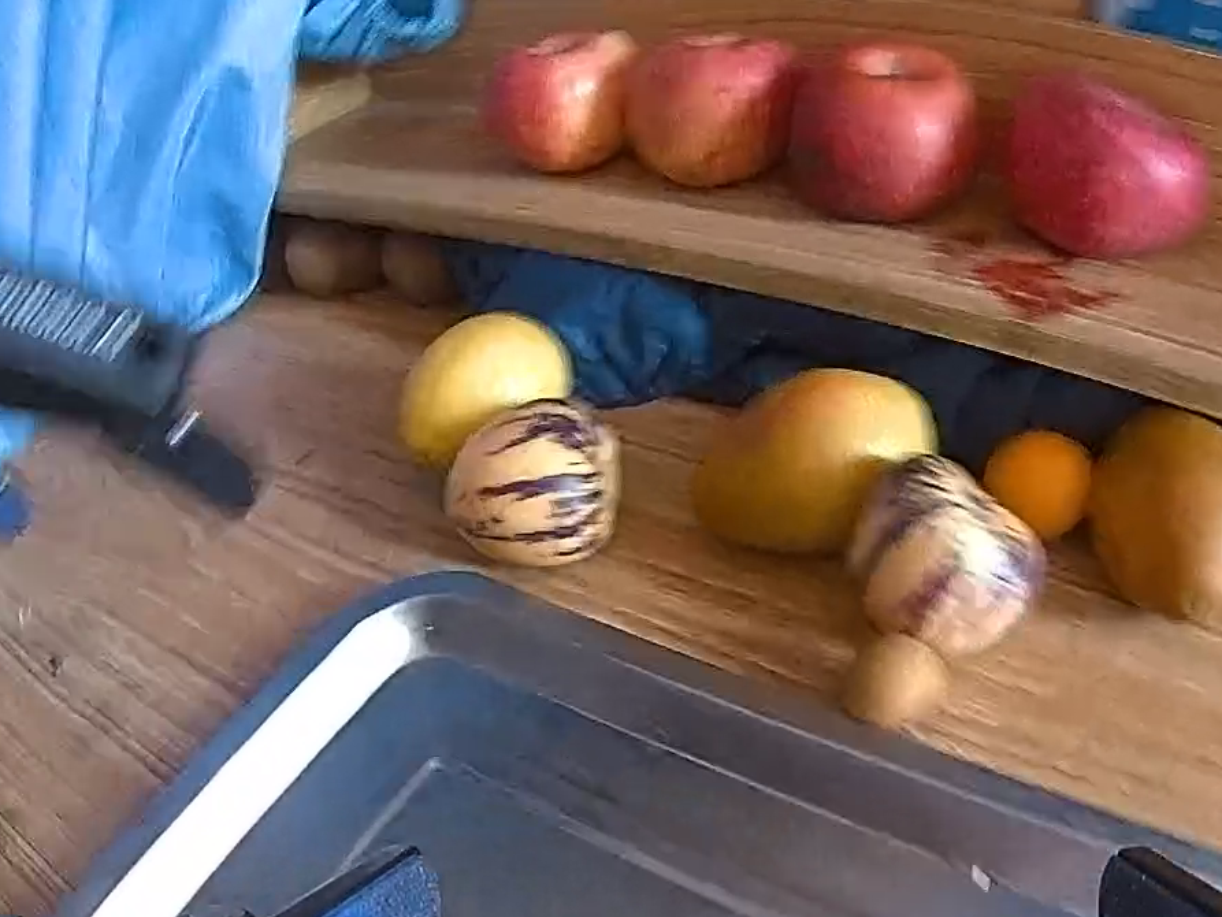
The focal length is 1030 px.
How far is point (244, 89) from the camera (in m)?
0.385
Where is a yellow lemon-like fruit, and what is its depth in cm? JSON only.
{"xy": [485, 379], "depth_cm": 32.2}
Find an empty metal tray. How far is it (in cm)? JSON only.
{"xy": [307, 721], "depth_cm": 26.7}
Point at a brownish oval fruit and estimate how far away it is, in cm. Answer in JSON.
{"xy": [1183, 509], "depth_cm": 27.3}
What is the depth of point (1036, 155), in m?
0.300
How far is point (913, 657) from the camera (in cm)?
25.8
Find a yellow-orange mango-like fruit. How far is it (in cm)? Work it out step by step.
Pixel: (820, 455)
Edges: (731, 544), (883, 377)
Apparent size = √((883 - 731)² + (544 - 377)²) = 226 px
Real size ≈ 6.9 cm
Distance from the camera = focal length × real size / apparent size = 1030 × 6.9 / 226 = 31.4 cm
